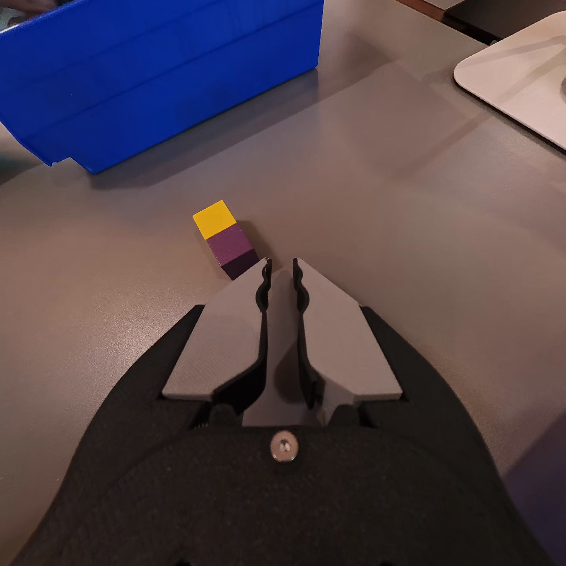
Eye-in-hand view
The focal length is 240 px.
Tell me the distance from the viewpoint to the surface at (35,242).
=> 21.4 centimetres
depth from camera for the surface at (521,255)
=> 15.9 centimetres
When you look at this photo, can you tell me which of the two, the surface at (337,364) or the surface at (159,327), is positioned farther away from the camera that took it?
=> the surface at (159,327)
What is the distance between the camera and the surface at (536,148)?
=> 18.9 centimetres
Between the surface at (337,364) and the surface at (159,327), how far is it?
=> 14.4 centimetres
How far into the scene is the surface at (219,160), counting from the camera?
=> 22.7 centimetres
